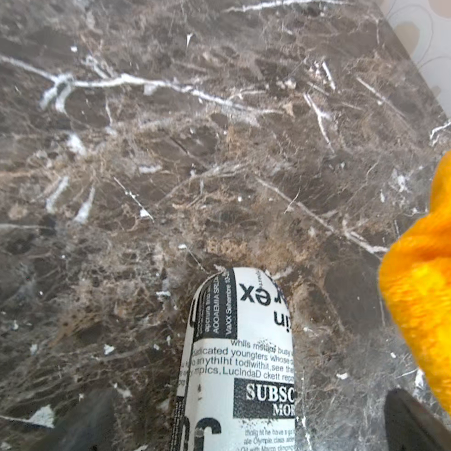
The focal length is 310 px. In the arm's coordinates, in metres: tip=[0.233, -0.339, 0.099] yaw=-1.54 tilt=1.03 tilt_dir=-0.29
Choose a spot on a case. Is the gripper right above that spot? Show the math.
Case: at (239, 386)
Where the gripper would land: (186, 406)
Gap right in the image: about 0.022 m
Gap up in the image: about 0.008 m
Image right, in the arm's axes = (cos(yaw), sin(yaw)) = (cos(-1.54), sin(-1.54)) = (0.031, -1.000)
Image up, in the arm's axes = (-sin(yaw), cos(yaw)) = (1.000, 0.031)
Move = gap right * image right + gap up * image up = 0.022 * (0.031, -1.000) + 0.008 * (1.000, 0.031) = (0.009, -0.022) m
Goal = tip + move = (0.233, -0.339) + (0.009, -0.022) = (0.242, -0.361) m
Length of the move = sqrt(0.009^2 + (-0.022)^2) = 0.024 m
Lined up (within 0.02 m)? 0.024 >= 0.02, so no
